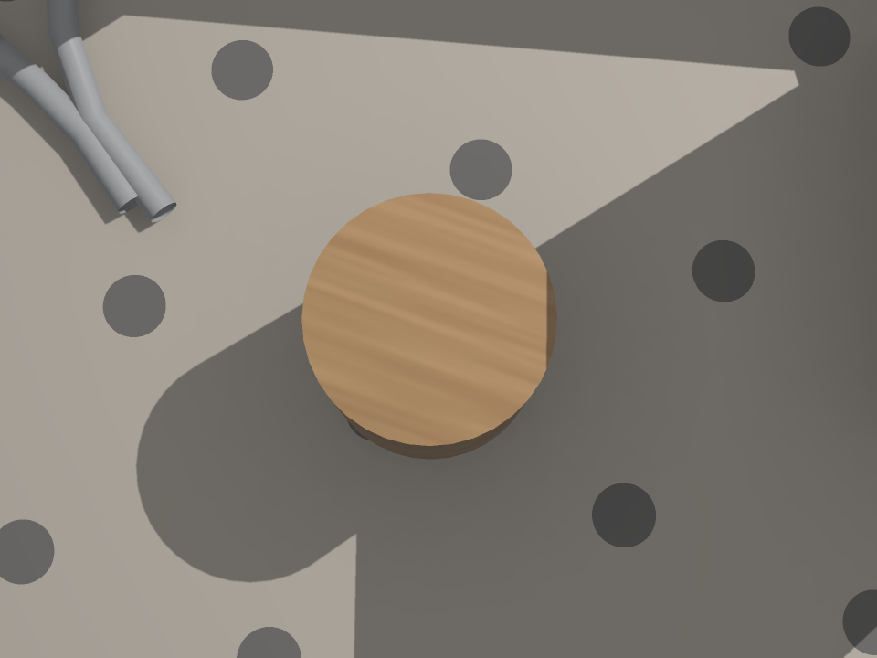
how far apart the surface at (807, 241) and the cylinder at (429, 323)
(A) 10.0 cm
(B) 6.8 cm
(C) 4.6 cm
A
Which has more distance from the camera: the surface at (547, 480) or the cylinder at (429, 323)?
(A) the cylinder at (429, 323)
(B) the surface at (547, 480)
B
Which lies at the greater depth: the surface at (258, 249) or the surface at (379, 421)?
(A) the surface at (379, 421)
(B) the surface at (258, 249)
B
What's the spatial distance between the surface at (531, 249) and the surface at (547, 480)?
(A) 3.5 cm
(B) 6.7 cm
B
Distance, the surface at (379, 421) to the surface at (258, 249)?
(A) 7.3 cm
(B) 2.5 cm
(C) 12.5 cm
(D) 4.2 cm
A
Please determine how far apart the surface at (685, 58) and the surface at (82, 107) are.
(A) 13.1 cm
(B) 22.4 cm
A
